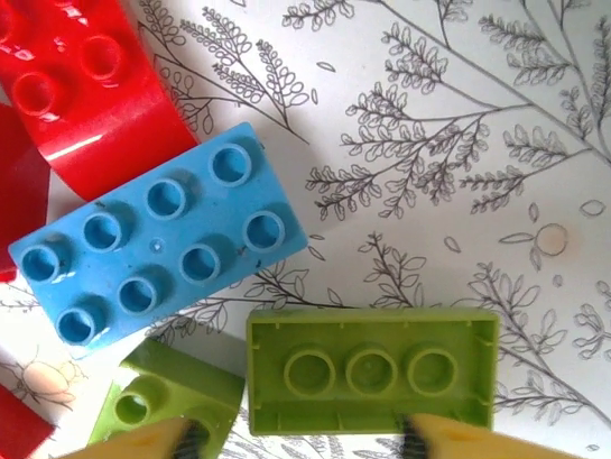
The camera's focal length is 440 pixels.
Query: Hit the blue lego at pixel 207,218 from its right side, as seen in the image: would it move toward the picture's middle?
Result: no
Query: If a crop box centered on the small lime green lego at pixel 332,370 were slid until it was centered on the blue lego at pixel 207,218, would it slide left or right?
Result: left
